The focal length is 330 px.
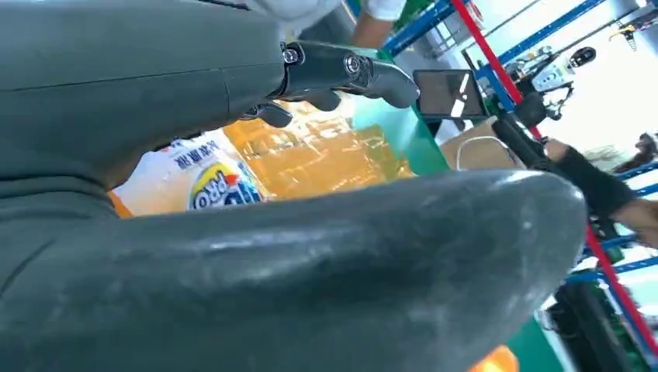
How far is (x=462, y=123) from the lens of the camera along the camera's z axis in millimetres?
775

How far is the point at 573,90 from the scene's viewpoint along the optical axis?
3214 mm

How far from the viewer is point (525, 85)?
3268 millimetres

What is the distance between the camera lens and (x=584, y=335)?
824 mm
